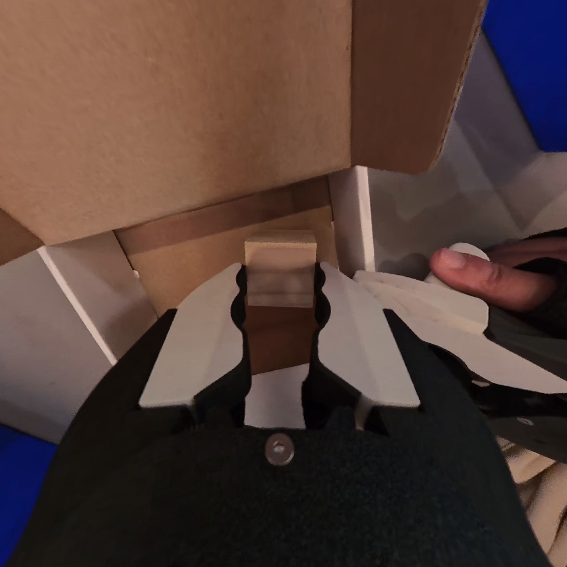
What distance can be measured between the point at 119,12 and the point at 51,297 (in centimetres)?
19.0

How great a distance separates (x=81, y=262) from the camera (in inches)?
5.01

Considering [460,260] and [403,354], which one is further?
[460,260]

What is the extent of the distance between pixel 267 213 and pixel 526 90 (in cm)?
16.2

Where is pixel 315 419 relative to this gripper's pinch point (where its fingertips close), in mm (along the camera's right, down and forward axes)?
(32, 141, 86)

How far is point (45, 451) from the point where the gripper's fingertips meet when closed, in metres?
0.283

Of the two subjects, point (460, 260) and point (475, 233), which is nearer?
point (460, 260)

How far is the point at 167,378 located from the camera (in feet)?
0.219

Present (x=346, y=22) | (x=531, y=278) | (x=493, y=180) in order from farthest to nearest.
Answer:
1. (x=493, y=180)
2. (x=531, y=278)
3. (x=346, y=22)

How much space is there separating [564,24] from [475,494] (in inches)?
7.15

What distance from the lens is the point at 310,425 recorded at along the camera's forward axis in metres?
0.232

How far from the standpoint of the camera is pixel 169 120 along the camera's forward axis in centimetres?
8.2

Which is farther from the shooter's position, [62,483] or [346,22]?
[346,22]

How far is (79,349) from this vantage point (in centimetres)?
19.3

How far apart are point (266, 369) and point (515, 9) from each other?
0.221 meters

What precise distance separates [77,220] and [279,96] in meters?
0.097

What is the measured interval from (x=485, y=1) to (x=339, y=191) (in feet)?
0.312

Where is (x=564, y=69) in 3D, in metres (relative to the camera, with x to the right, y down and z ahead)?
(0.133, -0.101, 0.113)

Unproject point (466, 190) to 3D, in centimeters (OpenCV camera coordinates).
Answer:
(12.5, -6.3, 16.2)

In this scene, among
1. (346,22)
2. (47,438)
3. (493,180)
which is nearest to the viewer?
(346,22)

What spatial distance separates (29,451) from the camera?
21.2 cm

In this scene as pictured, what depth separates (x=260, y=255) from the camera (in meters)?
0.130

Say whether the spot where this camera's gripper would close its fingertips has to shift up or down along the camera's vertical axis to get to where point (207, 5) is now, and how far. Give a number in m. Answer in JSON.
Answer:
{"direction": "up", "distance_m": 0.064}

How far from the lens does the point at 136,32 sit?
6.5 cm

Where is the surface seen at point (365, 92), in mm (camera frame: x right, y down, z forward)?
(26, -60, 75)

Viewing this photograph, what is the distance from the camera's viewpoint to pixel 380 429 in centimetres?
5.8

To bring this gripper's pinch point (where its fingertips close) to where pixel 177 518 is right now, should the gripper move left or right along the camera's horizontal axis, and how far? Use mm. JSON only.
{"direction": "left", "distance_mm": 17}
